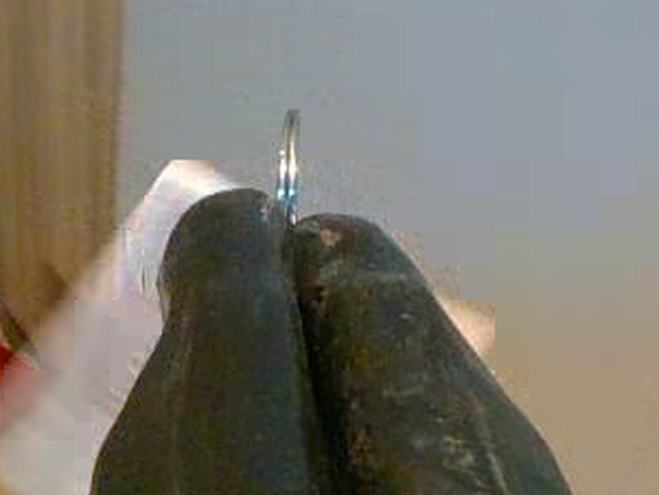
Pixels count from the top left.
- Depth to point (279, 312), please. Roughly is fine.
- I'd estimate 7 cm.
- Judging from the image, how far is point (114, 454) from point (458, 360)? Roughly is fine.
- 3 cm
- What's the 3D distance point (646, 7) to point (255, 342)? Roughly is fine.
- Best guess: 19 cm.
